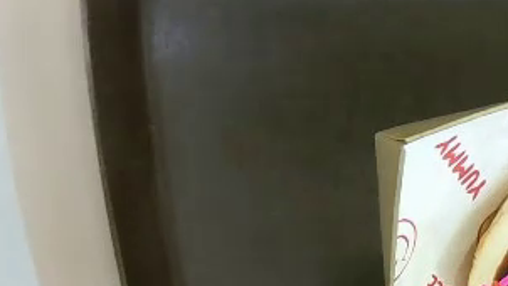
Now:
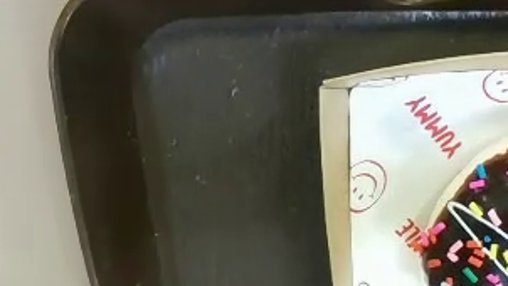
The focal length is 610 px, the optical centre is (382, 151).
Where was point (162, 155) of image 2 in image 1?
[155, 62]
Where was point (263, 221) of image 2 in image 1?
[228, 116]
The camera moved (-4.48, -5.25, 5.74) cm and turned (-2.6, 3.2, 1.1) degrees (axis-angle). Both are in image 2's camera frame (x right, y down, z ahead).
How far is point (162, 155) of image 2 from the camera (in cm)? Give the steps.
Match in image 1: (155, 62)
Lens distortion: too large to triangulate
Depth by eye ≈ 20.3 cm
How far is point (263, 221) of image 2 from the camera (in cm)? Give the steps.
Match in image 1: (228, 116)
Lens distortion: small
Without the rotation = (228, 116) rotated by (2.6, -3.2, -1.1) degrees = (190, 91)
Parallax in y = 91 − 221 = -130 px
Pixels from centre = 91 − 151 = -60 px
Depth = (focal length × move down − pixels from centre × move ahead) ÷ parallax = (610 × (-5.25) − (-60) × 5.74) ÷ (-130) = (-3202.5 − (-344.4)) ÷ (-130) = -2858.1 ÷ (-130) = 22.0 cm
